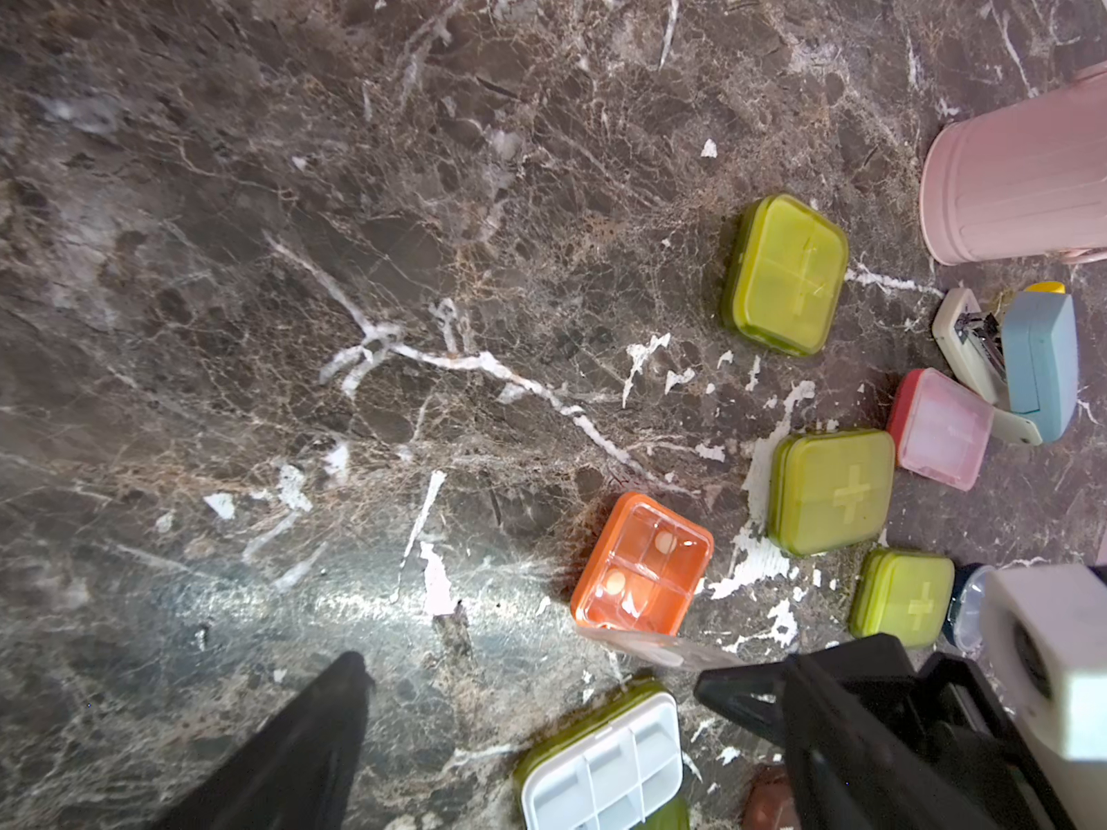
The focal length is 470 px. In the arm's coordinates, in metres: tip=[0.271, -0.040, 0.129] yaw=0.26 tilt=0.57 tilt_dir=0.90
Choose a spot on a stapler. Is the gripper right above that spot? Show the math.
Stapler: pixel (1012, 358)
Going straight down, the gripper lands at: (442, 501)
Offset right in the picture ≈ 0.388 m
Offset up in the picture ≈ 0.051 m
Picture right, in the arm's axes = (cos(yaw), sin(yaw)) = (cos(0.26), sin(0.26)) = (0.966, 0.257)
Picture up, in the arm's axes = (-sin(yaw), cos(yaw)) = (-0.257, 0.966)
Move = offset right · picture right + offset up · picture up = 0.388 · (0.966, 0.257) + 0.051 · (-0.257, 0.966) = (0.362, 0.149) m
Target = tip + move = (0.271, -0.040) + (0.362, 0.149) = (0.633, 0.109) m
Distance to move = √(0.362² + 0.149²) = 0.391 m
Lined up (within 0.02 m)? 0.391 ≥ 0.02, so no
